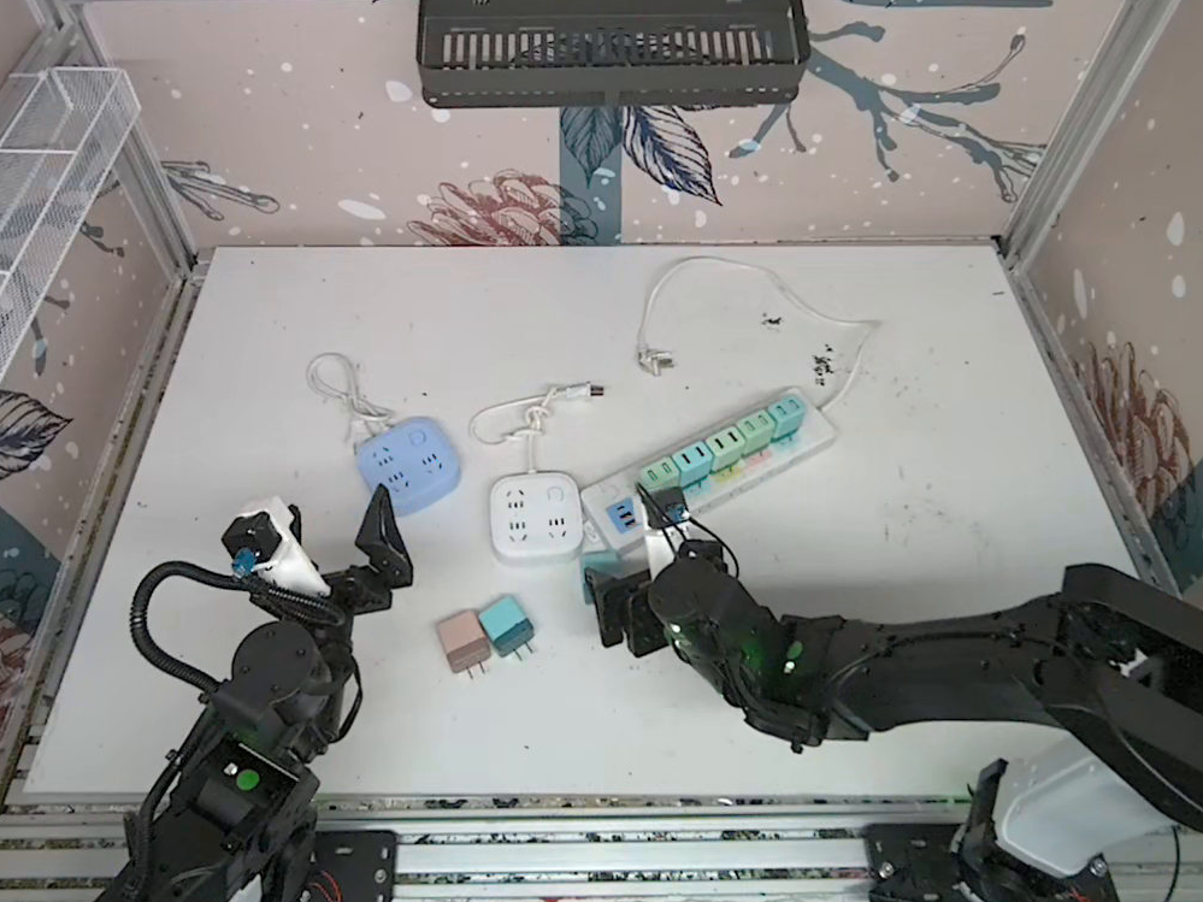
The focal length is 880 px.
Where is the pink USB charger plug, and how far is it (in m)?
(463, 636), 0.870 m
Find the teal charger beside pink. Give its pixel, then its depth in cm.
(508, 628), 86.8 cm
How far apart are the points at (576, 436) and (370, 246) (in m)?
0.445
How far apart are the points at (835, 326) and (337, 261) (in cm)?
68.1
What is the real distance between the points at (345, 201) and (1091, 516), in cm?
100.6
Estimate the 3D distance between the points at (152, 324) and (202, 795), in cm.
76.0
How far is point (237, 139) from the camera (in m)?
1.130
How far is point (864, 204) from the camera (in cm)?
122.5
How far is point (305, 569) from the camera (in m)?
0.692
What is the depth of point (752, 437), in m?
0.955
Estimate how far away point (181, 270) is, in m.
1.271
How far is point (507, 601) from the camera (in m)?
0.894
